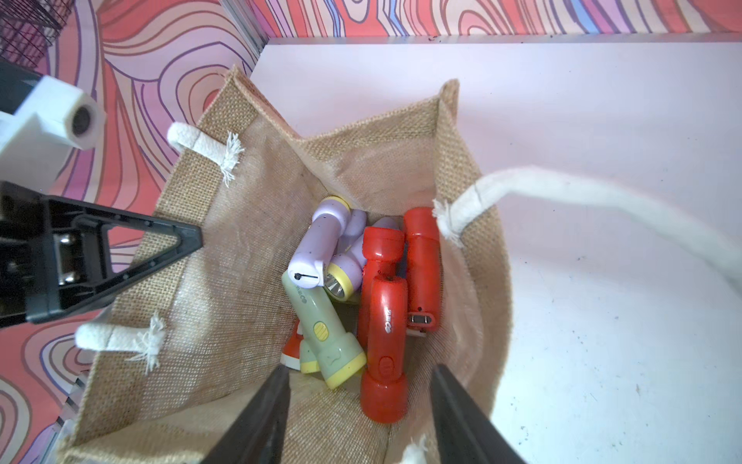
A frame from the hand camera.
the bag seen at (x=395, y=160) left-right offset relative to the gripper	1.0 in right
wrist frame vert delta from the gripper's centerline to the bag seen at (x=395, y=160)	1.7 in up
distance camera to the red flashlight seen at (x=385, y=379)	9.3 in
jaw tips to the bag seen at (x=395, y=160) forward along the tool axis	5.5 in
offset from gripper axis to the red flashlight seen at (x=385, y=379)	0.8 in right, then 5.2 in down
